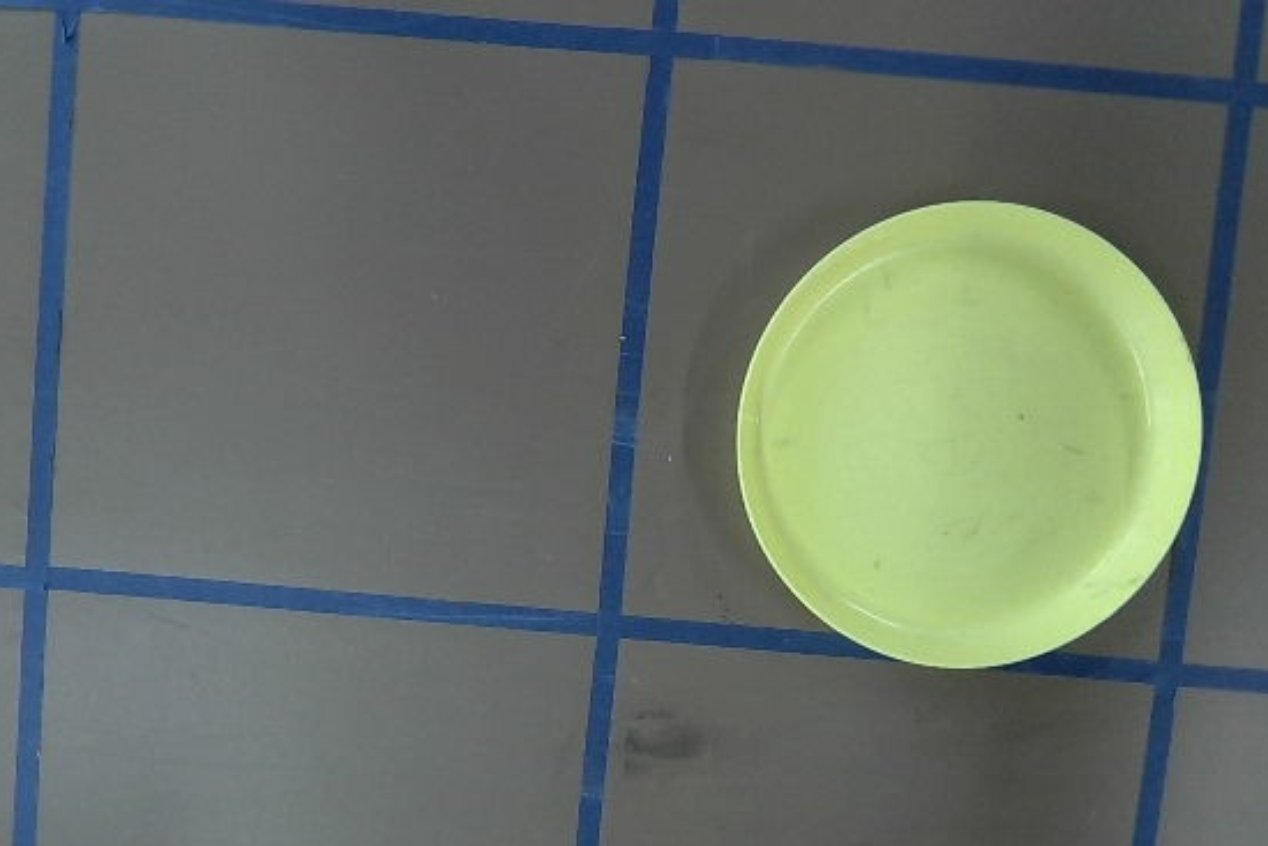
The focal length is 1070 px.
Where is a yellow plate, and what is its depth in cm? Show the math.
Location: (969, 420)
Endpoints: (969, 201), (969, 667)
Size in the image = 667 − 201 = 466 px
Actual size ≈ 18.7 cm
Depth = focal length × actual size / size in the image = 1070 × 18.7 / 466 = 42.9 cm
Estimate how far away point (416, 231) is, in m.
0.438
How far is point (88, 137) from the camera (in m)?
0.436
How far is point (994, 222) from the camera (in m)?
0.422
